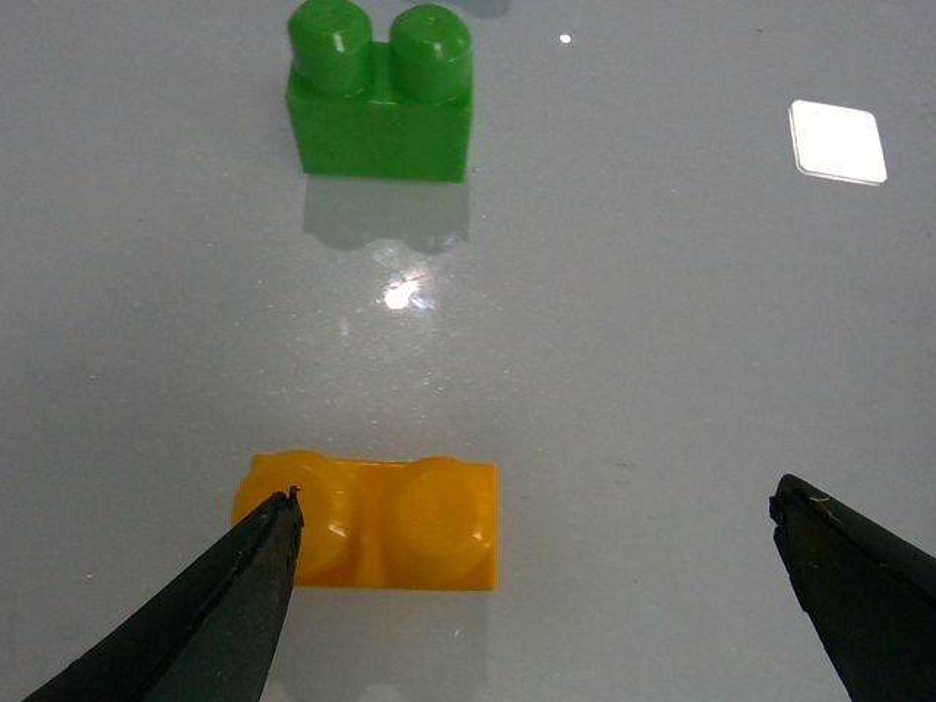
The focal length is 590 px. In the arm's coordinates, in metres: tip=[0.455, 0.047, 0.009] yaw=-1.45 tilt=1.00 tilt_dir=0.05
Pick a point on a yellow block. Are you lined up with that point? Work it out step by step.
Yellow block: at (373, 521)
Where the gripper would land, going straight down: (488, 520)
Gap right in the picture ≈ -0.025 m
Gap up in the picture ≈ 0.001 m
Picture right, in the arm's axes = (cos(yaw), sin(yaw)) = (cos(-1.45), sin(-1.45)) = (0.121, -0.993)
Picture up, in the arm's axes = (-sin(yaw), cos(yaw)) = (0.993, 0.121)
Move = gap right · picture right + gap up · picture up = -0.025 · (0.121, -0.993) + 0.001 · (0.993, 0.121) = (-0.002, 0.025) m
Target = tip + move = (0.455, 0.047) + (-0.002, 0.025) = (0.453, 0.072) m
Length of the move = √((-0.002)² + 0.025²) = 0.025 m
Lined up (within 0.02 m)? 0.025 ≥ 0.02, so no
